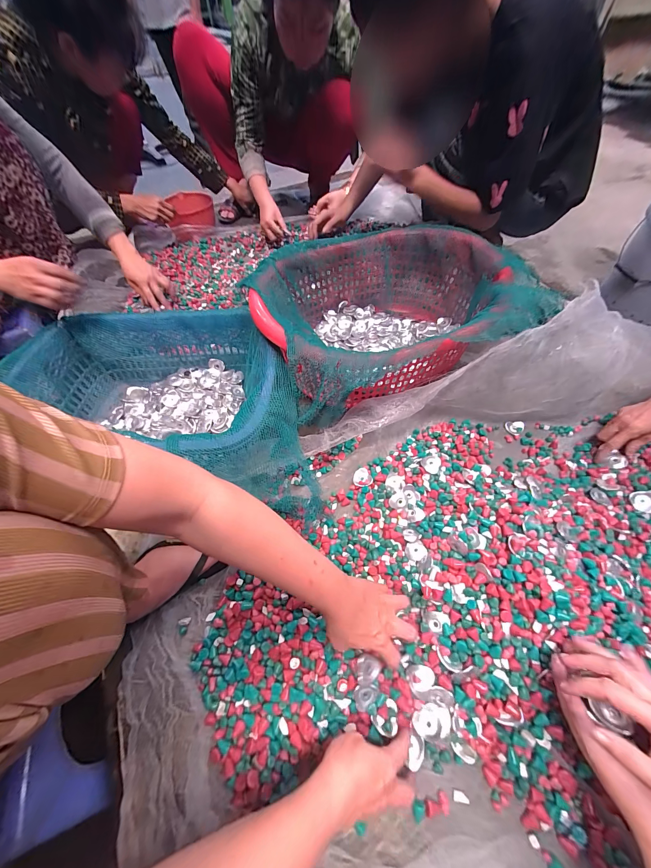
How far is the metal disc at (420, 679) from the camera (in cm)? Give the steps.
Edges: (420, 664), (420, 693)
Real size ≈ 3.9 cm
Size in pixels = 693 - 664 = 29 px
Focal length ≈ 310 px
Depth = focal length · real size / size in pixels = 310 · 3.9 / 29 = 41.7 cm
